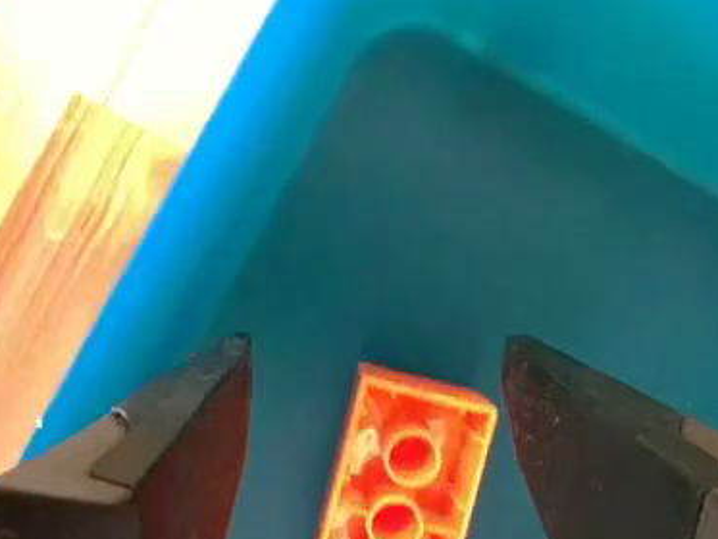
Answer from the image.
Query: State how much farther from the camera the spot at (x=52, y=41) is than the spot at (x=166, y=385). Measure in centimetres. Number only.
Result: 8.0
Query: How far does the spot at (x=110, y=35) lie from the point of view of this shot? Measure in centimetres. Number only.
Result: 16.3
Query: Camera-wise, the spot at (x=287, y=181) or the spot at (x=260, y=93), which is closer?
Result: spot at (x=260, y=93)
